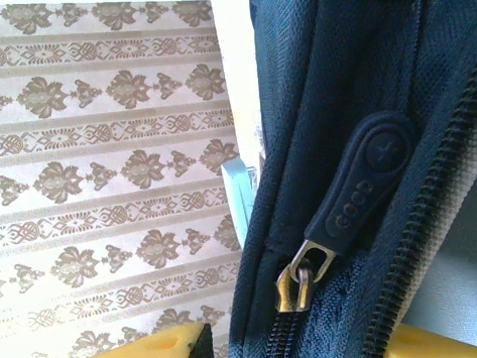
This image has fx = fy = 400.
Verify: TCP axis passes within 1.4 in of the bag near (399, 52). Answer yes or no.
No.
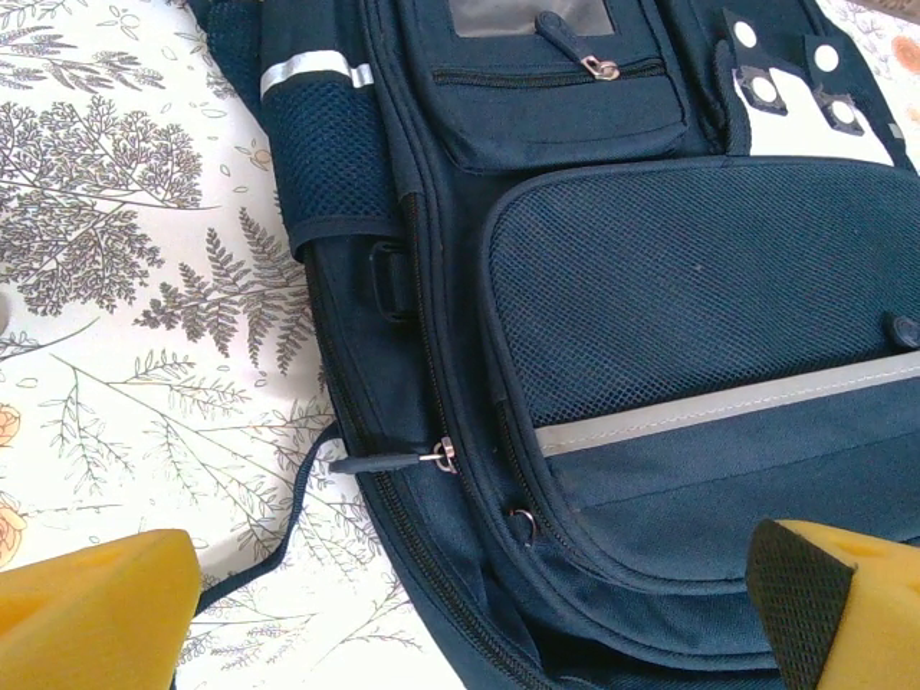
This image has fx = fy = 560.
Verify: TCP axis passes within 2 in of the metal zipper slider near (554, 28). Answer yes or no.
No.
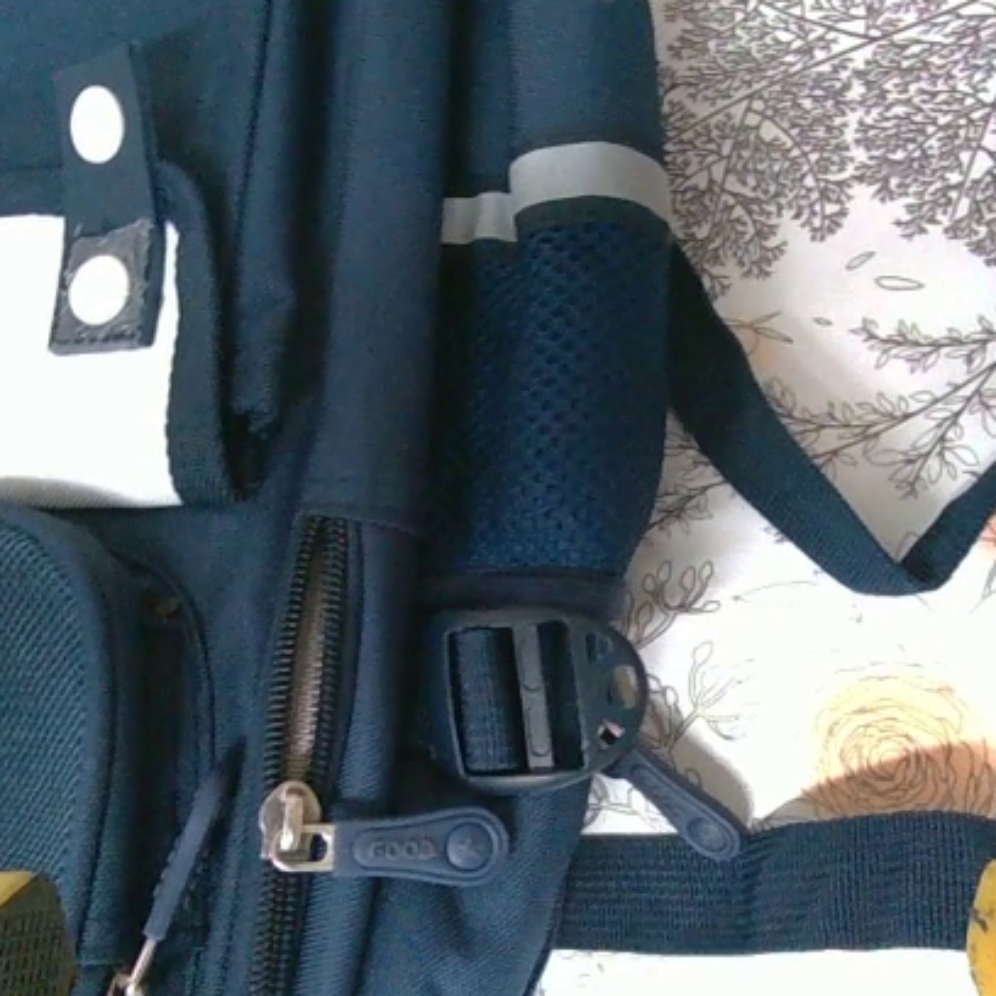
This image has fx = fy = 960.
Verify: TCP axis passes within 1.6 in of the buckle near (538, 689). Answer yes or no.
Yes.
